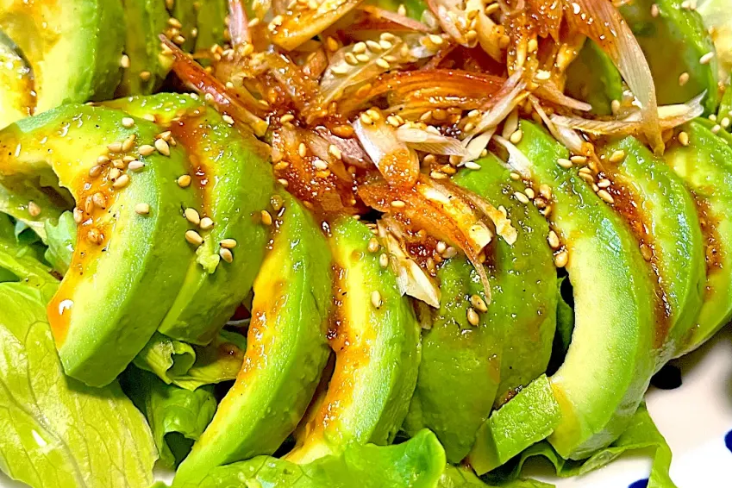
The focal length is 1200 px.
Q1. Find the depth of the sliced avocado seen at x=600, y=317. Give it in inches. Number only.
A1. 11.6

Q2. The spot at x=195, y=416 — depth in inches? Number only.
A2. 11.6

Q3. Depth check: is the spot at x=685, y=85 in front of the spot at x=244, y=193 from the camera's point of view? Reply YES or NO.
A3. NO

Q4. depth of the spot at x=624, y=137
Give it in inches. Number only.
A4. 13.1

Q5. Can you measure the sliced avocado seen at x=600, y=317 to the spot at x=244, y=193 in inches? Number only.
A5. 3.6

